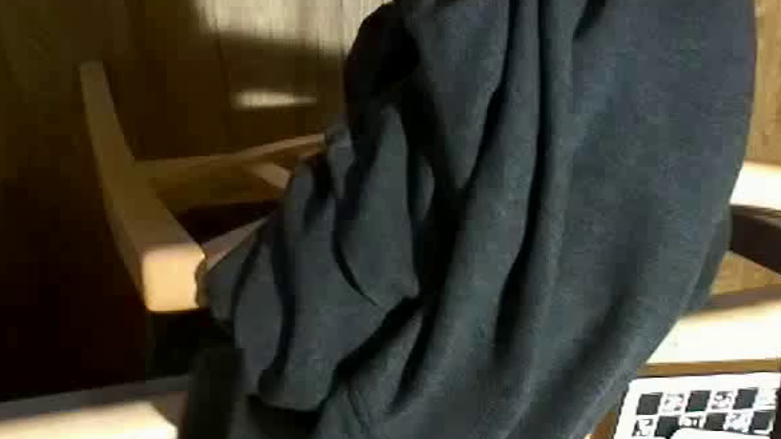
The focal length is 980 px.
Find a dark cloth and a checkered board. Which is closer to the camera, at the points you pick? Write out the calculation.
Dark cloth: pixel (455, 291), depth ≈ 42.7 cm
Checkered board: pixel (717, 402), depth ≈ 71.1 cm
Compare the depths: 42.7 < 71.1
Answer: dark cloth
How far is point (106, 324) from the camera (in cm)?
140.3
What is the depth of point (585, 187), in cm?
43.5
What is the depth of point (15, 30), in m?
1.245
